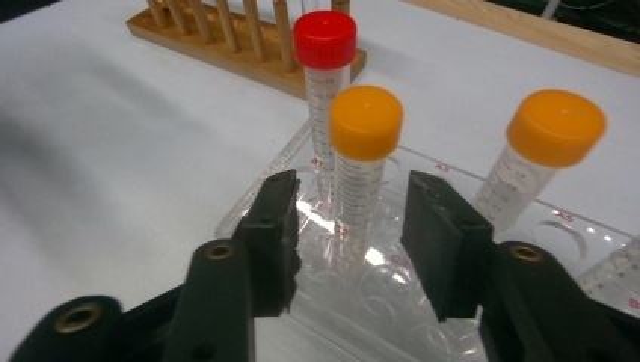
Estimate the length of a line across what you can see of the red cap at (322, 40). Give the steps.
Actual size: about 1.9 cm
Edges: (295, 40), (355, 40)
Size in pixels = 355 - 295 = 60 px
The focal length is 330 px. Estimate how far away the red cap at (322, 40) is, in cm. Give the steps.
Distance from the camera = focal length * actual size / size in pixels = 330 * 1.9 / 60 = 10.4 cm
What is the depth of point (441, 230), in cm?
7.9
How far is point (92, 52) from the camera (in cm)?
32.6
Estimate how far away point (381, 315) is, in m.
0.163
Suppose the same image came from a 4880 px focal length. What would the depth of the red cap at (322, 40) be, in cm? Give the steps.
Distance from the camera = focal length * actual size / size in pixels = 4880 * 1.9 / 60 = 154.5 cm
